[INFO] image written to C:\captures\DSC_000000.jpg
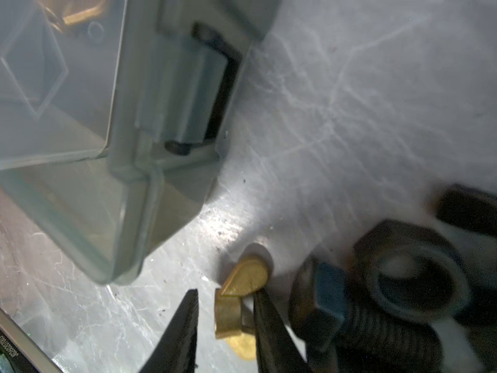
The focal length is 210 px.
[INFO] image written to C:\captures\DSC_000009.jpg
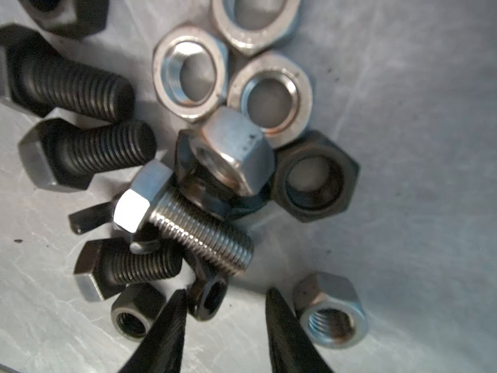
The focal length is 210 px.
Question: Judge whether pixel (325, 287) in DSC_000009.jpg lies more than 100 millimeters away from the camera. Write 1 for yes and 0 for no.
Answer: 0

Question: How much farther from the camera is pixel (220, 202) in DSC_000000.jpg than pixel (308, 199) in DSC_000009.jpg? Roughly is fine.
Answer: 22 millimeters

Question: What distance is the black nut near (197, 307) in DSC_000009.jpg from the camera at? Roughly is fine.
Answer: Approximately 81 millimeters

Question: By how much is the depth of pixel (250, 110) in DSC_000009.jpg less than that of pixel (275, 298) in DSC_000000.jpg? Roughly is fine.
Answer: 24 millimeters

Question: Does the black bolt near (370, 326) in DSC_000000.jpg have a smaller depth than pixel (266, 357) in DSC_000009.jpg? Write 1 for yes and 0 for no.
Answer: 1

